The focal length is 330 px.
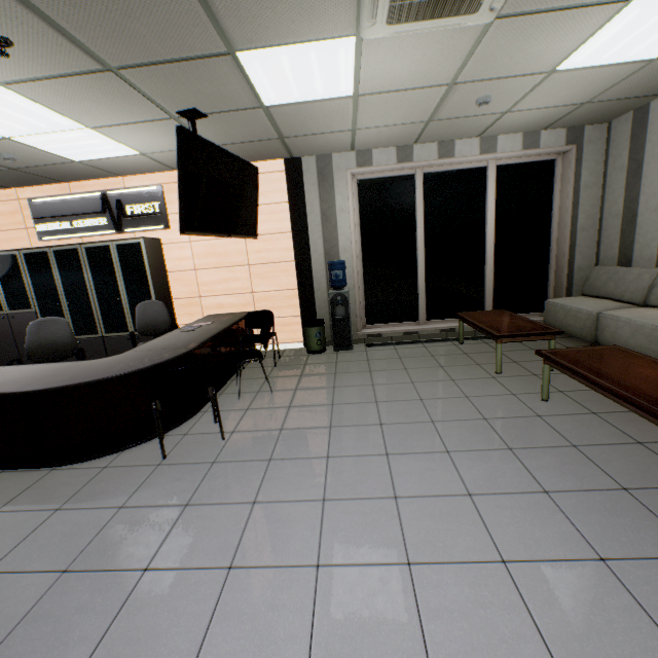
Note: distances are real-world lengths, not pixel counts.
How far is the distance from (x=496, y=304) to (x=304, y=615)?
5804 mm

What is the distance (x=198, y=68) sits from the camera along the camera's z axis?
9.07 feet

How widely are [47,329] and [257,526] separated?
12.9 feet

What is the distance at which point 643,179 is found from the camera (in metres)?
4.62

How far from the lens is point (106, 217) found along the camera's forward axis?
5848mm

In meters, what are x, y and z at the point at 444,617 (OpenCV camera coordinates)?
(0.54, 1.33, 1.52)

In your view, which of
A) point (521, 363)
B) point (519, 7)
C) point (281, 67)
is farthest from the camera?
point (521, 363)

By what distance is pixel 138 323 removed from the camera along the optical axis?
5145 mm

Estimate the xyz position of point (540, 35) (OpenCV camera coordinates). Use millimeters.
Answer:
(1753, -2436, 2730)

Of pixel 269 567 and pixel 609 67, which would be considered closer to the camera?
pixel 269 567

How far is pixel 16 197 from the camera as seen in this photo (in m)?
5.91

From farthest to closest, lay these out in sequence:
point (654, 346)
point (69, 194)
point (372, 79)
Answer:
point (69, 194) > point (654, 346) > point (372, 79)

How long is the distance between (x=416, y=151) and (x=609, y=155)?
9.78 feet

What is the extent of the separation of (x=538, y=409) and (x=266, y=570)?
9.41ft

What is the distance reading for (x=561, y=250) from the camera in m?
5.63

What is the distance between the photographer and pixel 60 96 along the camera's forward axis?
118 inches

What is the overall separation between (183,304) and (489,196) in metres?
5.79

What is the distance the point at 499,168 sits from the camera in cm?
556

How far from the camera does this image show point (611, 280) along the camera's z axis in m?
5.04

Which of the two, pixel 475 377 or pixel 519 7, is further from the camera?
pixel 475 377

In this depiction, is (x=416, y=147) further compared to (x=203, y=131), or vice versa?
(x=416, y=147)

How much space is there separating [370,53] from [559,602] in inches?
153

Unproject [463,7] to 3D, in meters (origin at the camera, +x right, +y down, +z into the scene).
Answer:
(0.92, -2.19, 2.25)
